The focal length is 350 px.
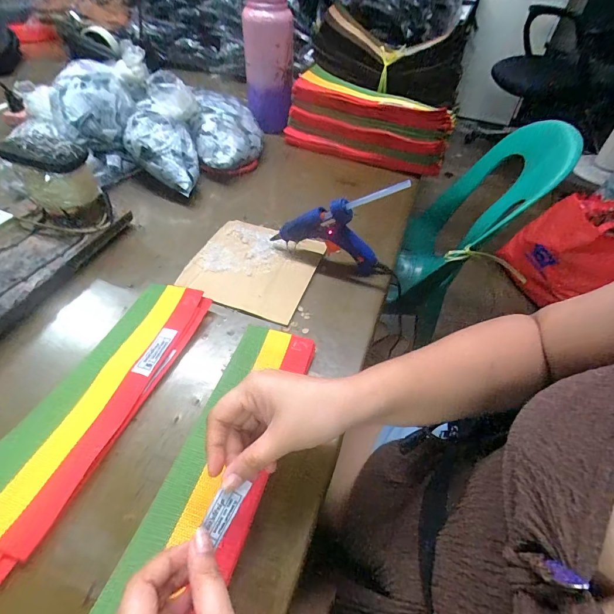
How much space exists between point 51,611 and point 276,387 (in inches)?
8.93

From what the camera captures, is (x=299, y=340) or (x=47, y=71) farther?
(x=47, y=71)

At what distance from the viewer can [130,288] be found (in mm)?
451

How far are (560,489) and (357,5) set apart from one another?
831 mm

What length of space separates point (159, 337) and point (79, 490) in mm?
154

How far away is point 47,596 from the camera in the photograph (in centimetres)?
25.9

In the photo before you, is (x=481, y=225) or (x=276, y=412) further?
(x=481, y=225)

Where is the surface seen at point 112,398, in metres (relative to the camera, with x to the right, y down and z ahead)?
(-0.188, 0.088, 0.340)

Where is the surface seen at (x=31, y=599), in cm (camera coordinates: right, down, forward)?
(-20.0, 21.3, 25.7)

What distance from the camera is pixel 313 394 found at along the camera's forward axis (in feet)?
0.864

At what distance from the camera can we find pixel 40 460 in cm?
30.4

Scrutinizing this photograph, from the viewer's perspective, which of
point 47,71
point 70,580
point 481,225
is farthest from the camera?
point 47,71

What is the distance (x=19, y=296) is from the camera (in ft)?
1.317

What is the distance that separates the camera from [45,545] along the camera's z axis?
27.4cm

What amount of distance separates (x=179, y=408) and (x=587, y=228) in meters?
1.490

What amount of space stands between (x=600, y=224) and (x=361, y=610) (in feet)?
4.709

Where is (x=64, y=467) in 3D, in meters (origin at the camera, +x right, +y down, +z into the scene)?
(-0.208, 0.138, 0.303)

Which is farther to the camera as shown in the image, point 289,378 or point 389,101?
point 389,101

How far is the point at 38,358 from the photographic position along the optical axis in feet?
1.256

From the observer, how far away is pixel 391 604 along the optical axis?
306 mm

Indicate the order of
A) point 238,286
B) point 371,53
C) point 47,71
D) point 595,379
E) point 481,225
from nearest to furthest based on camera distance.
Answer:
point 595,379, point 238,286, point 371,53, point 481,225, point 47,71

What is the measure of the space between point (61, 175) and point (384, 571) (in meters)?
0.562

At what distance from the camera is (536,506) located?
0.192 metres
